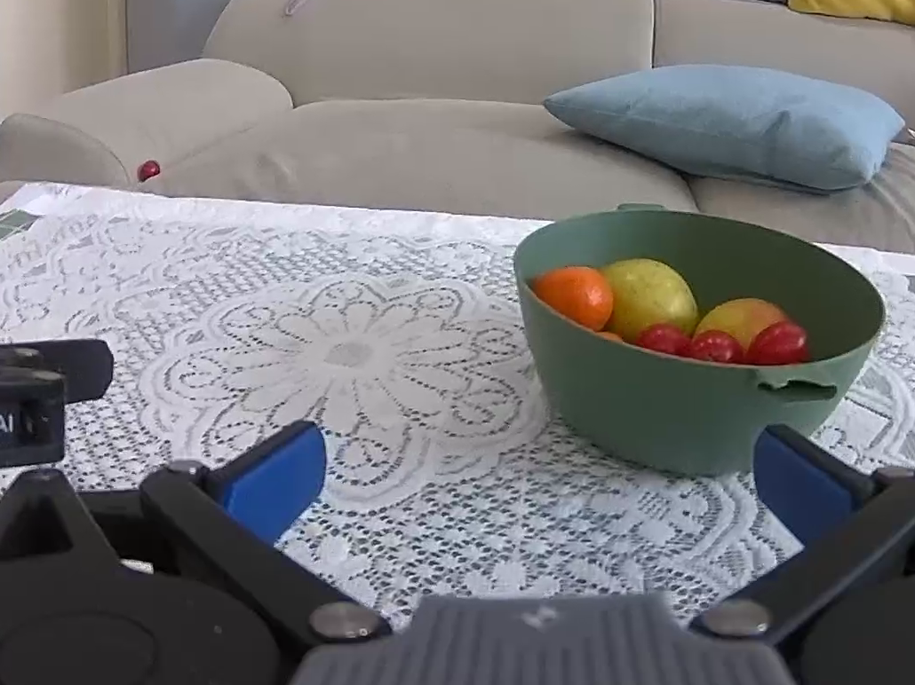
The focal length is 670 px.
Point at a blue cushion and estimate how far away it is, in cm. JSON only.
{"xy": [735, 122], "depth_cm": 78.9}
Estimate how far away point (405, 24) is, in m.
1.299
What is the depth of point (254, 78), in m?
1.222
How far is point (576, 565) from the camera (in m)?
0.256
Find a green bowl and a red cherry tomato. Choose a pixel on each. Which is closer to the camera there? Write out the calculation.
Green bowl: pixel (662, 411), depth ~ 27.2 cm
Red cherry tomato: pixel (780, 343), depth ~ 30.9 cm
Depths: 27.2 < 30.9
Closer to the camera: green bowl
